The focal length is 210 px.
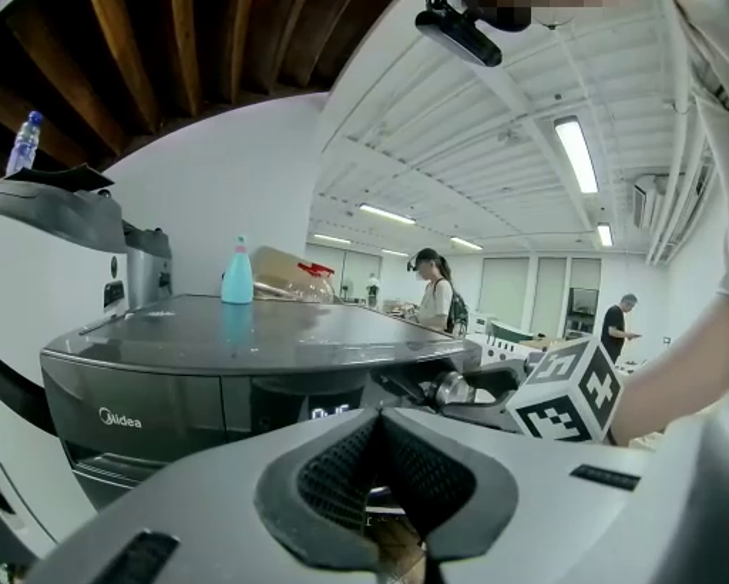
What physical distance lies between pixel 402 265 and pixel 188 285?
5.223 metres

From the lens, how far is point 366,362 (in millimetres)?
220

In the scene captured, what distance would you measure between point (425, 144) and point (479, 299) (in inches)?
148.57

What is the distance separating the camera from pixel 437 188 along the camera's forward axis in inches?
120.92

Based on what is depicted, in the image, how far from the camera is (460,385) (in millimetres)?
271

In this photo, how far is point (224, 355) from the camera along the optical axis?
18.5 centimetres

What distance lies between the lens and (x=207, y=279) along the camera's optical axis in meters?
1.326

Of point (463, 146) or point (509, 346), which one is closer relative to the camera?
point (463, 146)

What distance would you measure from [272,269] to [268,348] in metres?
1.304

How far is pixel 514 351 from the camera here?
2582 millimetres

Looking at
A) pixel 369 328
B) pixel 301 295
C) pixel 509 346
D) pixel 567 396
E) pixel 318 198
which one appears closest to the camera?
pixel 567 396

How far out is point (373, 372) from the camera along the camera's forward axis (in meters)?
0.219

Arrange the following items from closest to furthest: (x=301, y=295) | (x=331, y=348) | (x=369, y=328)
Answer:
(x=331, y=348)
(x=369, y=328)
(x=301, y=295)

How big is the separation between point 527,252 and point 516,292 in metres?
0.949

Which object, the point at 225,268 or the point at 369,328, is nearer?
the point at 369,328

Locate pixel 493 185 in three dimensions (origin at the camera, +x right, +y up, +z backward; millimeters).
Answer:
(1855, 1583, -2677)

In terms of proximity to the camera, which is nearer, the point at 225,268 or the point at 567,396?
the point at 567,396

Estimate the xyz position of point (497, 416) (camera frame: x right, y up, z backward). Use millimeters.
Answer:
(137, -129, -179)

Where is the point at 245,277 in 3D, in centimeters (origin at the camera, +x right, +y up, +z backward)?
(-31.2, 4.1, -53.2)

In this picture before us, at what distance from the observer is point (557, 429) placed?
11.4 centimetres

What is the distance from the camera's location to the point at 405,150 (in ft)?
7.696

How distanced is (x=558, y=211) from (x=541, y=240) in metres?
1.230

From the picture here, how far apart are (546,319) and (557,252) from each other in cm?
150.6
